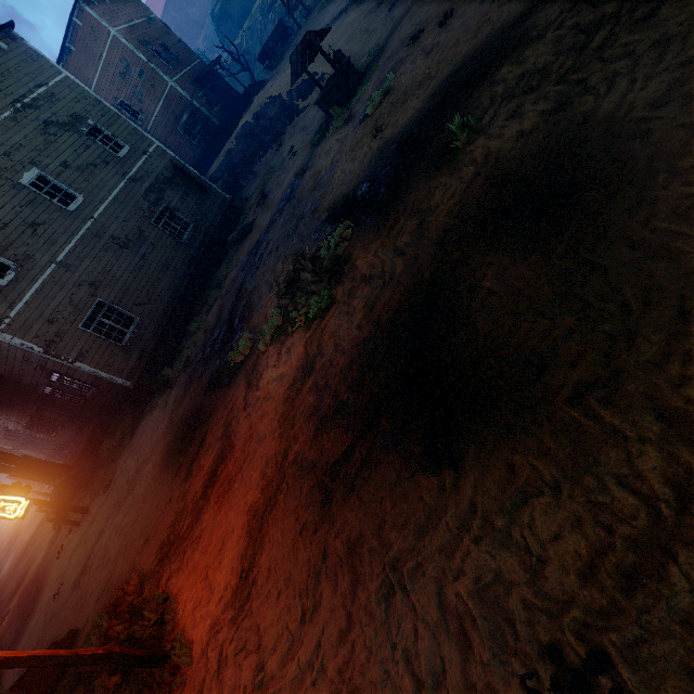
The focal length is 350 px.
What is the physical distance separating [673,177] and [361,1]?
25.1 metres

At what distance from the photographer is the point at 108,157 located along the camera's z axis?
607 inches

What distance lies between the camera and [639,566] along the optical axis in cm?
193

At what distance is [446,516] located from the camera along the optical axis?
9.36 feet

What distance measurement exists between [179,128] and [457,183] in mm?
29018

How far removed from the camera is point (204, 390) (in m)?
9.34

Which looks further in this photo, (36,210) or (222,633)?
(36,210)

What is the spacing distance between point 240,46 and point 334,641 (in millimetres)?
59984

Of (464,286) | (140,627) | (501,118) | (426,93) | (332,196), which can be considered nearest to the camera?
(464,286)

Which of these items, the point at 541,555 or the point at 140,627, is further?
the point at 140,627

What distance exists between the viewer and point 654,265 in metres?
2.58

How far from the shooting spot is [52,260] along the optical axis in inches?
496

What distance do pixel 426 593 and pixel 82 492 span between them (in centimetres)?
1786

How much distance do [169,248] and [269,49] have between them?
76.9 ft

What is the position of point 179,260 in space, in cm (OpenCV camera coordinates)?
(-779, -401, 1612)

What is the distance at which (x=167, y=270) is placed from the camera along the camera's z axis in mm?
15555

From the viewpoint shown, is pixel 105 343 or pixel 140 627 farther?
pixel 105 343

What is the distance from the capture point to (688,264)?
2424 mm

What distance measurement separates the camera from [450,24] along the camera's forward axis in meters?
8.45

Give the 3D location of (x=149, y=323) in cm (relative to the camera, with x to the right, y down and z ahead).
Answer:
(-810, -95, 1420)

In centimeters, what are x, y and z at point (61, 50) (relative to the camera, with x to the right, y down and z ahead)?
(-1988, -2063, 2414)

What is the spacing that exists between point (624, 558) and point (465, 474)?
1.11 meters

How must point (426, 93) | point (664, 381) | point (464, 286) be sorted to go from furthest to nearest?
point (426, 93) > point (464, 286) > point (664, 381)
